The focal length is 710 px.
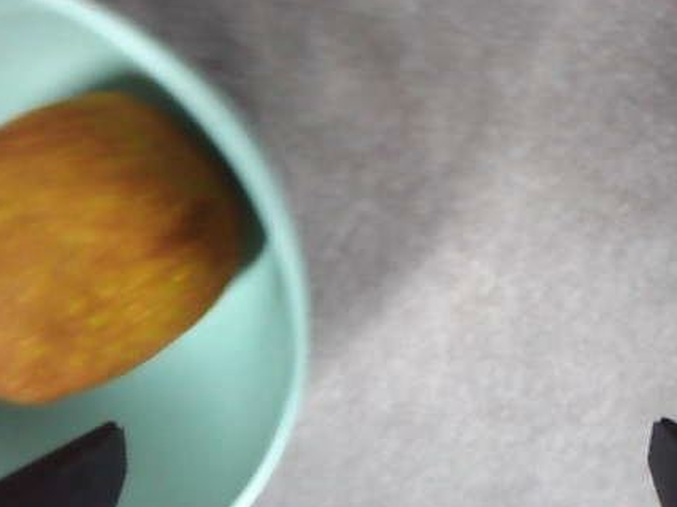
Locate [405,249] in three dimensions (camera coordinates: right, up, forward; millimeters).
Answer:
(16, 1, 174)

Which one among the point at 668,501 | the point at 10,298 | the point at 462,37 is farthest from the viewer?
the point at 462,37

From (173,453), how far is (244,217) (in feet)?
0.18

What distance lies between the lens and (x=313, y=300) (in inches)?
7.14

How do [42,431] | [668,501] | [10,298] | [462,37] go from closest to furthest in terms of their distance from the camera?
[668,501] < [10,298] < [462,37] < [42,431]

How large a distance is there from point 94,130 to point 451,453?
4.73 inches

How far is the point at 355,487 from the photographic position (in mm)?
197

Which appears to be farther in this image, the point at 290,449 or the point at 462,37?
the point at 290,449

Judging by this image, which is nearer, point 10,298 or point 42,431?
point 10,298

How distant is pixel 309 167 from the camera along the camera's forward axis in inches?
6.72

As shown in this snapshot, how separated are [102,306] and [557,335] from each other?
0.350ft

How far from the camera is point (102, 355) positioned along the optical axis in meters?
0.14

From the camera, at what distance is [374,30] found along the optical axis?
160mm

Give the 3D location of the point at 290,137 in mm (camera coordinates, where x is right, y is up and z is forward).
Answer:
(-11, 27, 169)

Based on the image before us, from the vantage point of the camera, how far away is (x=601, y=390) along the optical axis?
0.588ft

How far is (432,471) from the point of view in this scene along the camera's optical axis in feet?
0.63

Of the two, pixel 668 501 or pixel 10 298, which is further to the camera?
pixel 10 298

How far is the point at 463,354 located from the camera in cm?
18.1

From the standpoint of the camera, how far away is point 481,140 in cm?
16.4

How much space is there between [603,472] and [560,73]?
0.346 feet

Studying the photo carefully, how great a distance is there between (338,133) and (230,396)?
66 mm

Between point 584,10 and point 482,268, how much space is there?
0.06m

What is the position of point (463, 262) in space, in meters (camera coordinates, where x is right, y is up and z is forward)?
(0.031, -0.002, 0.173)
